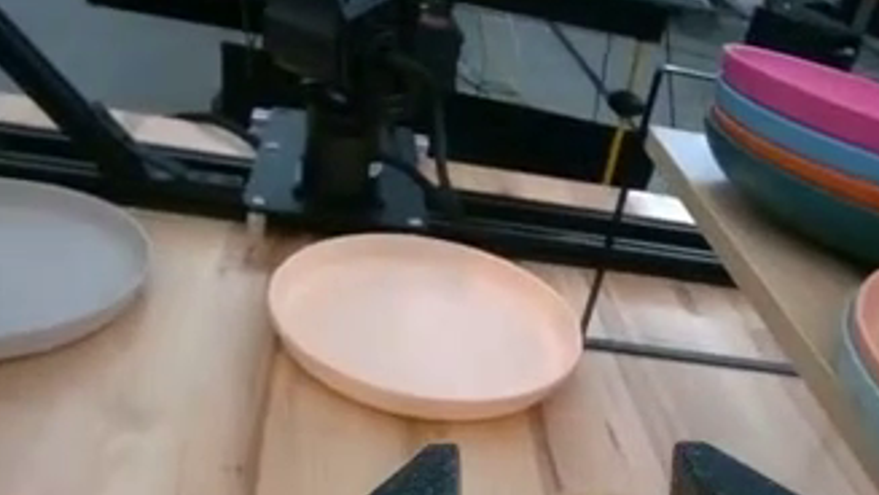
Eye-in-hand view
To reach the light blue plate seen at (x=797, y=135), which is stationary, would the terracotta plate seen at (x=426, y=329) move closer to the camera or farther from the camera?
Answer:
Closer.
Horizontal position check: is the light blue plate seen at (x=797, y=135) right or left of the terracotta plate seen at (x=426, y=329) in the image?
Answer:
Right.
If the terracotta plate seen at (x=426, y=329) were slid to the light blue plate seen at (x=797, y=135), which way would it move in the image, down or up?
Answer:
Up.
